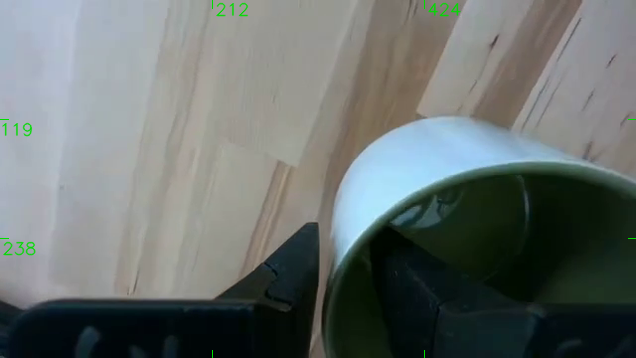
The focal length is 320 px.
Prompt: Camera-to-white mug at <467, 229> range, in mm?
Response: 154 millimeters

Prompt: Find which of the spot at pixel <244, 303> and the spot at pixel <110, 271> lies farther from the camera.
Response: the spot at pixel <110, 271>

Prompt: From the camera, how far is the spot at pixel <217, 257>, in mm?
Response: 189 millimeters

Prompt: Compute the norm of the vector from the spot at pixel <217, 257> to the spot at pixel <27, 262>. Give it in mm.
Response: 133 millimeters

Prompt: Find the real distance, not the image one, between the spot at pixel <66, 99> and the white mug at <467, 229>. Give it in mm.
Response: 223 millimeters

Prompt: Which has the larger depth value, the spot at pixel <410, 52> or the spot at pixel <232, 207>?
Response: the spot at pixel <232, 207>

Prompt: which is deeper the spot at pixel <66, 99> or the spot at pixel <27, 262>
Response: the spot at pixel <27, 262>

